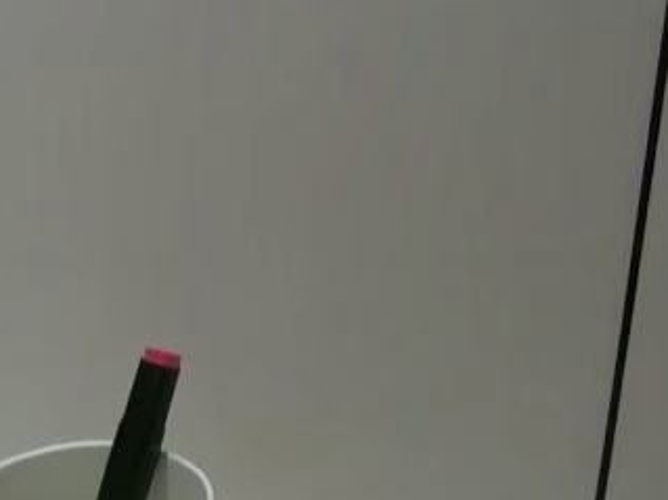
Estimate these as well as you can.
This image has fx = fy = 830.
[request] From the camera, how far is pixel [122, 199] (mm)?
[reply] ~386 mm.
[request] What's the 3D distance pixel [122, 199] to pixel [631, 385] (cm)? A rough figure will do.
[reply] ~24 cm.
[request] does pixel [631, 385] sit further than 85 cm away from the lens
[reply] No.
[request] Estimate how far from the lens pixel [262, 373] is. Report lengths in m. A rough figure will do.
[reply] ~0.40 m.
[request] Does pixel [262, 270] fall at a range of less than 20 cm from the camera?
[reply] No.
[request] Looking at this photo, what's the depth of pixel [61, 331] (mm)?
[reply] ~413 mm.
